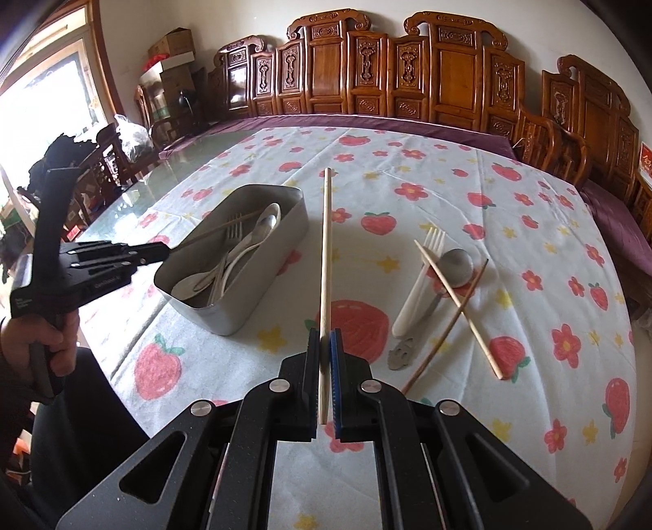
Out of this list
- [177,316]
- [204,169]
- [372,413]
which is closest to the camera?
[372,413]

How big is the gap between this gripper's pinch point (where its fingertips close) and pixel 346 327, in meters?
0.12

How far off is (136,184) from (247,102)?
1.13 m

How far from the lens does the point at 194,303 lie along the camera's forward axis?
0.919 ft

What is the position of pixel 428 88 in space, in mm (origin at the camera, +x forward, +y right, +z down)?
(893, 504, -906)

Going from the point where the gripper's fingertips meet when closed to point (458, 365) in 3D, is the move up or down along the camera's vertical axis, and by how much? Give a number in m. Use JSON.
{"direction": "down", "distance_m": 0.048}

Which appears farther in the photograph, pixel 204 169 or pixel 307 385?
pixel 204 169

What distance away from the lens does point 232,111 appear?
1473 mm

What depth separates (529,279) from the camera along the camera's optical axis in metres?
0.24

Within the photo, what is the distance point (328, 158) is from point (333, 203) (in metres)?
0.18

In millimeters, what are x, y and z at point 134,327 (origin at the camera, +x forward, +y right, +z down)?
(271, -265, 74)

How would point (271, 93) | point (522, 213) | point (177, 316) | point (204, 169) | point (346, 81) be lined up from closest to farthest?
1. point (177, 316)
2. point (522, 213)
3. point (204, 169)
4. point (346, 81)
5. point (271, 93)

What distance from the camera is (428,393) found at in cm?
19.0

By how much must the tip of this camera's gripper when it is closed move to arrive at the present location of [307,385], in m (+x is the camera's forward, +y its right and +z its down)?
(-0.047, -0.007, 0.002)

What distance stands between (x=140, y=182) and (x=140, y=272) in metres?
0.59

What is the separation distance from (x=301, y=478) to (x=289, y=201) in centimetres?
32.8

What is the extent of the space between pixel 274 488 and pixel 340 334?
0.16 m

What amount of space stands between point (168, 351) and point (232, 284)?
0.13 meters

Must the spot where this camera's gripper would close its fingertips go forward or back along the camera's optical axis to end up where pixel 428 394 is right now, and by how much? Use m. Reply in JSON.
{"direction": "forward", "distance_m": 0.060}

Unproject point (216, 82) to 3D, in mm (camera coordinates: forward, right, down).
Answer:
(1378, -834, -1482)

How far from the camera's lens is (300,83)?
1169 millimetres

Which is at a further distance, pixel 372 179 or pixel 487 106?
pixel 487 106

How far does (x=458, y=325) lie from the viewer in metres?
0.23

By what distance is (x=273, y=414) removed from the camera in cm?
6.9

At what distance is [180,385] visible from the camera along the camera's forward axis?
8.50 inches

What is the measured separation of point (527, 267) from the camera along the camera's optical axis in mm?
258
